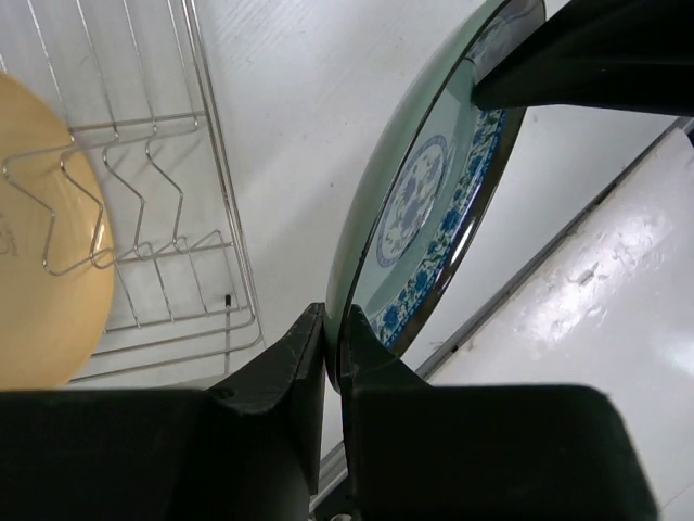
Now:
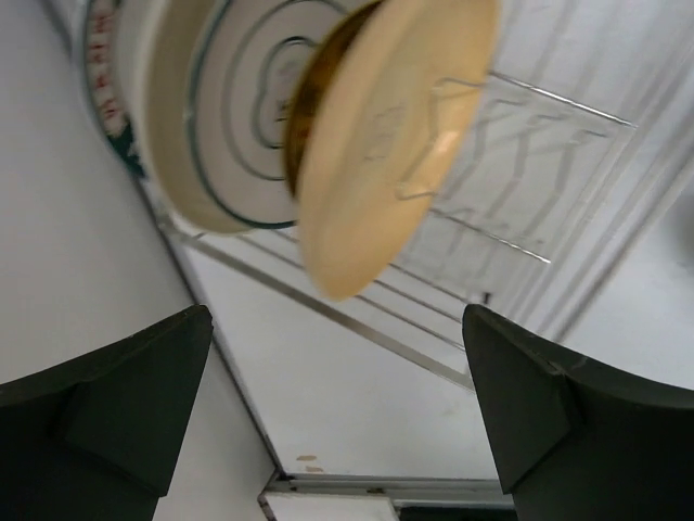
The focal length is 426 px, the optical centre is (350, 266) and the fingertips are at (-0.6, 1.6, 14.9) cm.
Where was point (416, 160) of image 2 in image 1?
[49, 235]
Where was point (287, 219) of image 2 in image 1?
out of view
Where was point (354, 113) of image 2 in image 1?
out of view
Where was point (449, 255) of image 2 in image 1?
[164, 289]
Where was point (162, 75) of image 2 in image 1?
out of view
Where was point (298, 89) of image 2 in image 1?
out of view
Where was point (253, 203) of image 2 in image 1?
out of view
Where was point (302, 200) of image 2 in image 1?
out of view
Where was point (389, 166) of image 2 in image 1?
[28, 253]
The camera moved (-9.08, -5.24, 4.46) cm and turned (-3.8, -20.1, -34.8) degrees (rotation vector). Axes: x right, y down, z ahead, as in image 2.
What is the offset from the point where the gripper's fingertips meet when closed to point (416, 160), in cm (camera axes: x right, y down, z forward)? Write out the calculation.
Same point in image 1: (49, 235)
Lens distortion: small
Without the rotation = (49, 235) rotated by (3.8, 20.1, 34.8) degrees = (291, 109)
Parallax in x = 291 - 416 = -125 px
Pixels from centre = 291 - 350 = -59 px
Depth = (focal length · move right - pixels from centre · move ahead) / parallax = (426 · (-9.08) - (-59) · 4.46) / (-125) = (-3868.08 - (-263.14)) / (-125) = -3604.94 / (-125) = 28.8 cm
Right of the camera ≈ 4.6 cm
Down from the camera ≈ -7.3 cm
From the fingertips = (right, down, depth) - fingertips = (4.6, -7.3, 28.8) - (-0.6, 1.6, 14.9) = (5.2, -8.9, 13.9) cm
Between the fingers? no
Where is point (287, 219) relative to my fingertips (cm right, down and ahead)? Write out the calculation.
Same point in image 1: out of view, so can't triangulate
Depth by eye ≈ 31.3 cm
Right of the camera = (x - centre x) · depth / focal length = (287 - 350) · 31.3 / 426 = -4.6 cm
Down from the camera = (y - centre y) · depth / focal length = (219 - 266) · 31.3 / 426 = -3.5 cm
From the fingertips = (right, down, depth) - fingertips = (-4.6, -3.5, 31.3) - (-0.6, 1.6, 14.9) = (-4.0, -5.1, 16.4) cm
Between the fingers? no
